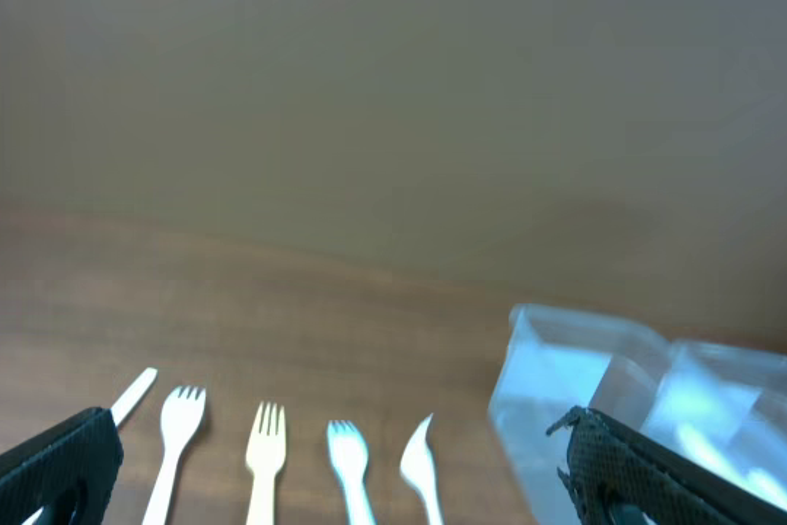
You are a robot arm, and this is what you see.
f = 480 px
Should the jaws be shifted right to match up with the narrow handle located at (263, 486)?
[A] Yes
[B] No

B

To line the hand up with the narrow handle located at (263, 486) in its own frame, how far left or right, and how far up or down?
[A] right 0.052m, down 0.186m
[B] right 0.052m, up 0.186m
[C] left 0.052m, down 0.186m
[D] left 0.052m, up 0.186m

C

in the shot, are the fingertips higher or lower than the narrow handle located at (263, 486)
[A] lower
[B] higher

B

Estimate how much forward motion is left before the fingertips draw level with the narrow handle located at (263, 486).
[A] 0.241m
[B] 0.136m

B

